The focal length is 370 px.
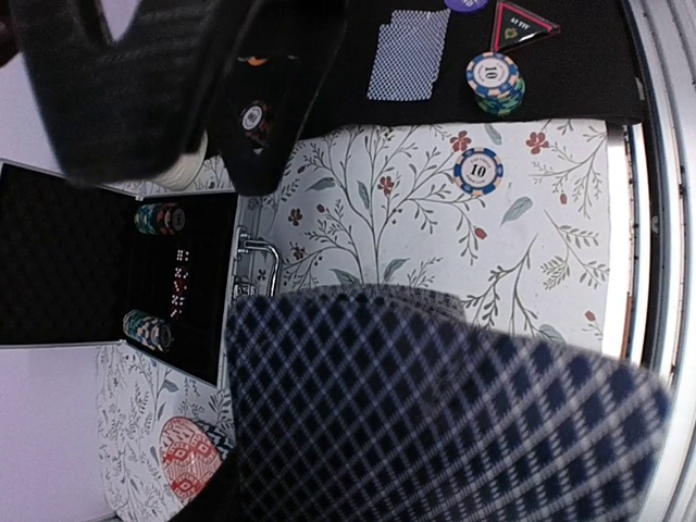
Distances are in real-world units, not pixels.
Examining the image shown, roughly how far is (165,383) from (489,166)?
0.452 meters

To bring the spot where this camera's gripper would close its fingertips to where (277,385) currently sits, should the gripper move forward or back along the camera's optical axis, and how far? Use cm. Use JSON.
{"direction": "back", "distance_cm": 3.6}

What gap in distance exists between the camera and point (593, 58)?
0.224 metres

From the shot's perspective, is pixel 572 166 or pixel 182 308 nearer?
pixel 572 166

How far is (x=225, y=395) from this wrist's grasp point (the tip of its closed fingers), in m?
0.326

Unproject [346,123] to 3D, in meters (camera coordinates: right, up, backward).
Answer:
(0.001, 0.124, -0.333)

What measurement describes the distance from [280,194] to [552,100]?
267mm

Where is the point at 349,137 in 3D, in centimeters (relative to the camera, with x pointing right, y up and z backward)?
(0.4, 11.1, -33.5)

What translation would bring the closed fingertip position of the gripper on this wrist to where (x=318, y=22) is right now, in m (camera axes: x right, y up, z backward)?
(-0.011, 0.142, -0.030)

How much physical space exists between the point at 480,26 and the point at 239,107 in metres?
0.287

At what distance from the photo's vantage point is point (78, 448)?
498mm

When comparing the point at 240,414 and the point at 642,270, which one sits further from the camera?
the point at 642,270

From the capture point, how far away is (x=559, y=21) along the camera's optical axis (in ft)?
0.786

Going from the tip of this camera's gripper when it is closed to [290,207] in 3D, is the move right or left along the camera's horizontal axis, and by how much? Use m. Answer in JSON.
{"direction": "left", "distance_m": 0.053}

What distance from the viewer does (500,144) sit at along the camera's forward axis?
267 mm

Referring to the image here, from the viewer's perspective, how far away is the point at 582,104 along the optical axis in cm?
22.9

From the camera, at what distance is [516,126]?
0.261 meters

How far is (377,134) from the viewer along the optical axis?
1.054 ft

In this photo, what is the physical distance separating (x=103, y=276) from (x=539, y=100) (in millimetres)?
519

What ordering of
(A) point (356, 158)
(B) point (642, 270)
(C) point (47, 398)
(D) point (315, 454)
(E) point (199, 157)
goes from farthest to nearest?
(C) point (47, 398)
(E) point (199, 157)
(A) point (356, 158)
(B) point (642, 270)
(D) point (315, 454)

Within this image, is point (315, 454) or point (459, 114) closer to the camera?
point (315, 454)

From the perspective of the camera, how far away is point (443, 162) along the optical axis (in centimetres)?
28.9

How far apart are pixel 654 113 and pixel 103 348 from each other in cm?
78.1

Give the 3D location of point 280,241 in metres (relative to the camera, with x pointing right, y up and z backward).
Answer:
(-0.064, 0.014, -0.360)

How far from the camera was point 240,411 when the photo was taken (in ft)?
0.200

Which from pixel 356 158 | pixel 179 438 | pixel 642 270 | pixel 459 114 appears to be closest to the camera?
pixel 642 270

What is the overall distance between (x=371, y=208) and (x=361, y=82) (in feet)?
0.415
